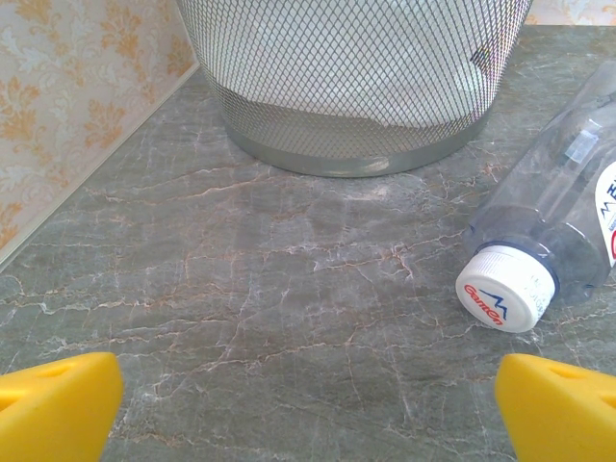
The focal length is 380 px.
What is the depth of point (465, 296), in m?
0.16
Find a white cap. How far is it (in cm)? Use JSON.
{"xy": [503, 286], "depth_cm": 13.8}
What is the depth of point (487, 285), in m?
0.14
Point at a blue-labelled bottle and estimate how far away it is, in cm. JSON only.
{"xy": [540, 240], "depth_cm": 14.2}
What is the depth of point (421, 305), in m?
0.18
